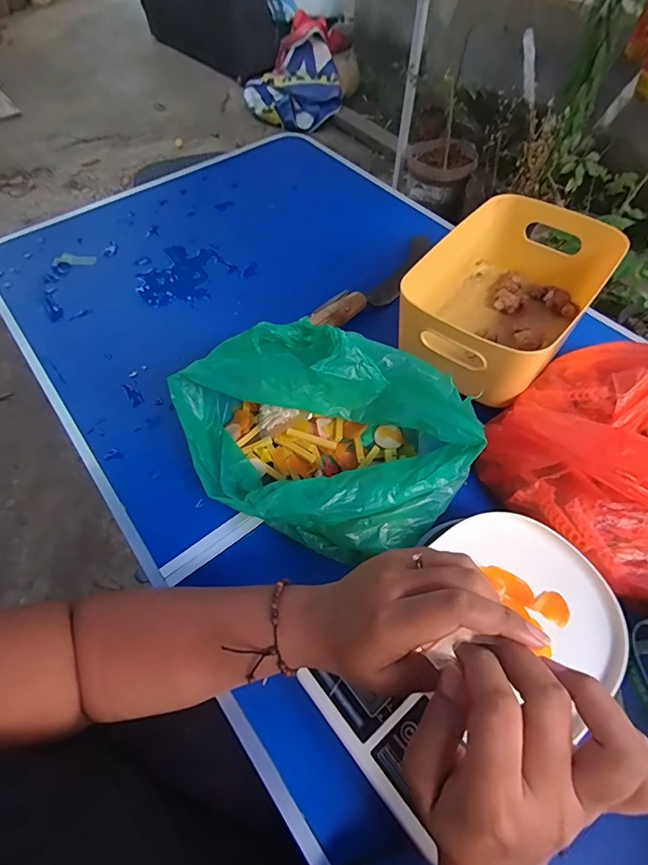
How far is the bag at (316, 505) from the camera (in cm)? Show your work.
Endpoints: (173, 374), (444, 512)
Physical size ~ 28.8 cm
Size in pixels = sqrt((444 - 173)**2 + (512 - 374)**2) = 304 px
Focal length ~ 430 px
Distance from the camera = focal length * physical size / size in pixels = 430 * 28.8 / 304 = 40.7 cm
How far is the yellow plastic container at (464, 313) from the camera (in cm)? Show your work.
Endpoints: (591, 217), (461, 394)
Physical size ~ 25.2 cm
Size in pixels = sqrt((591 - 461)**2 + (394 - 217)**2) = 220 px
Distance from the camera = focal length * physical size / size in pixels = 430 * 25.2 / 220 = 49.3 cm
